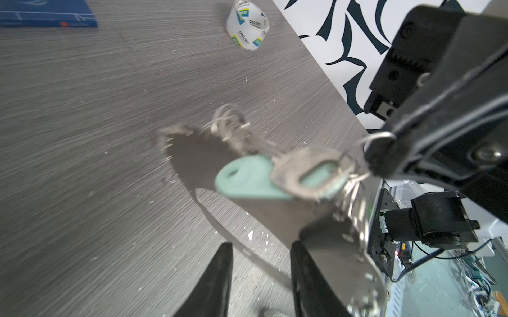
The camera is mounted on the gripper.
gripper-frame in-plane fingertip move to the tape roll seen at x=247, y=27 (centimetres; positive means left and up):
(2.1, 13.8)
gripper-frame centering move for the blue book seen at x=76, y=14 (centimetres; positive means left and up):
(22.9, 13.1)
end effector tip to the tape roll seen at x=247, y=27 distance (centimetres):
39.2
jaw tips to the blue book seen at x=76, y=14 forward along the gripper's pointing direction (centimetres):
21.3
